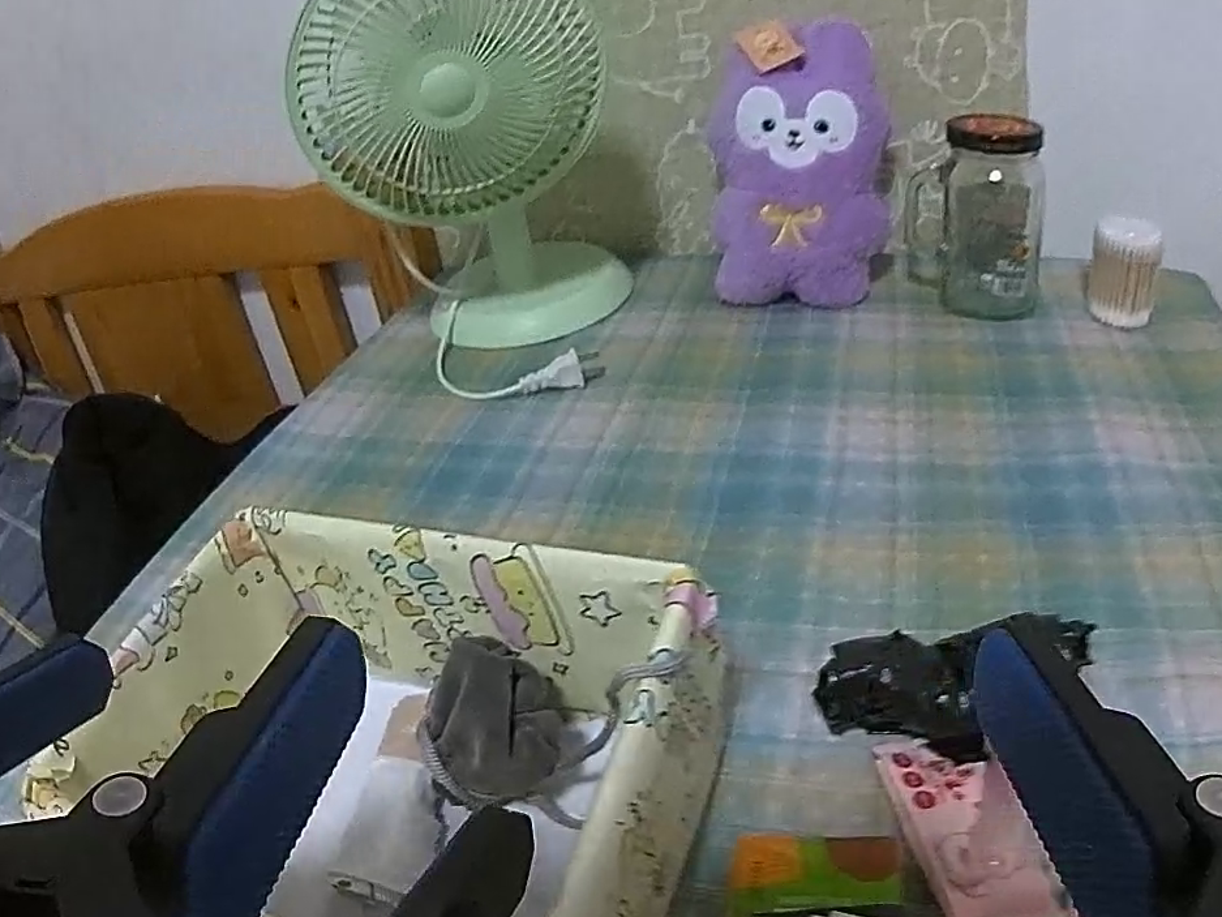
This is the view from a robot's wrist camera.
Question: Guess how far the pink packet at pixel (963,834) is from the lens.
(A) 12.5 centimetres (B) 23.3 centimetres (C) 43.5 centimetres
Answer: (B)

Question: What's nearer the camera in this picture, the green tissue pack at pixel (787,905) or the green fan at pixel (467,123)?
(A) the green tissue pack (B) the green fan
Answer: (A)

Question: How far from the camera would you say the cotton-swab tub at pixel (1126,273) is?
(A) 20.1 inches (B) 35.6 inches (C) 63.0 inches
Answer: (A)

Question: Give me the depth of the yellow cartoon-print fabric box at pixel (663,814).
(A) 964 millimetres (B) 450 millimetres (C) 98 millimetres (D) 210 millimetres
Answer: (D)

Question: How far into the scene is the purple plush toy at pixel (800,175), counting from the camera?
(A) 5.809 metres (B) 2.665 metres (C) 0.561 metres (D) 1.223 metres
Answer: (C)

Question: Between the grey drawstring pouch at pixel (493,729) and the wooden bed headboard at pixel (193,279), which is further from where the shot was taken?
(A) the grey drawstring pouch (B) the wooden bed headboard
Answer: (B)

